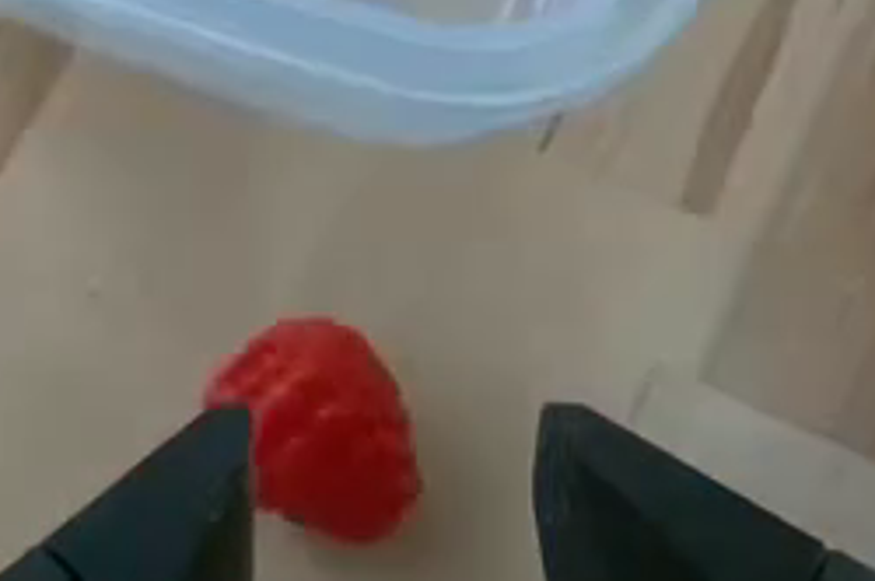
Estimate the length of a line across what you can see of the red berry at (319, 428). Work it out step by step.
True span ≈ 2.8 cm
Edge pixels: (267, 331), (380, 540)
Span in the image = sqrt((380 - 267)^2 + (540 - 331)^2) = 238 px
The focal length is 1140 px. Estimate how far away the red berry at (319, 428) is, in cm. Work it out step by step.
Depth = focal length * true span / span in the image = 1140 * 2.8 / 238 = 13.4 cm
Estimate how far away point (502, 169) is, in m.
0.155
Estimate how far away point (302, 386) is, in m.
0.131
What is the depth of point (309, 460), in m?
0.130
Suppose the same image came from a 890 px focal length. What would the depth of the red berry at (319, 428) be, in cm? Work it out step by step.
Depth = focal length * true span / span in the image = 890 * 2.8 / 238 = 10.5 cm
